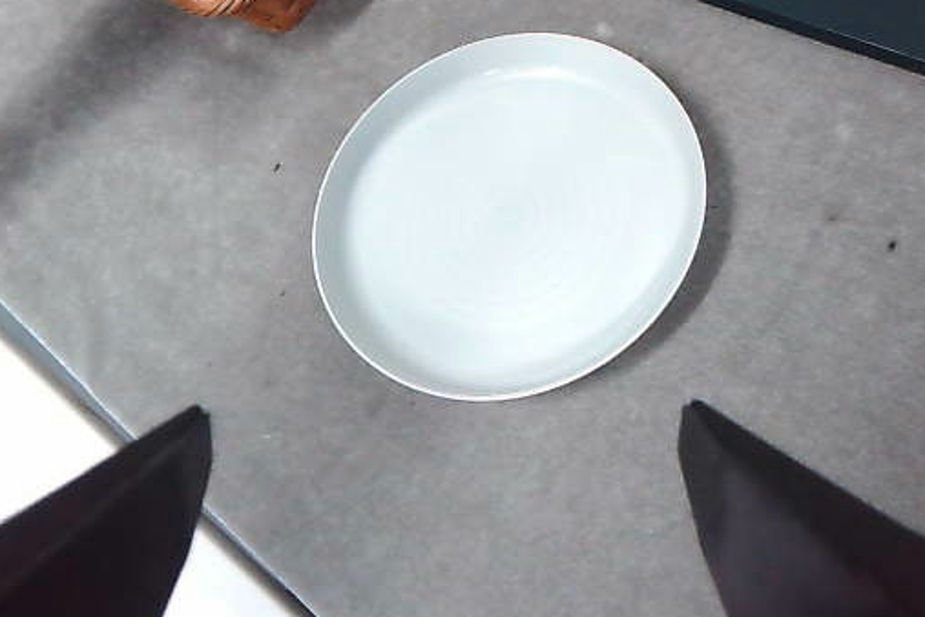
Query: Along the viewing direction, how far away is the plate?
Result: About 38.9 cm.
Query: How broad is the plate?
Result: About 18.5 cm.
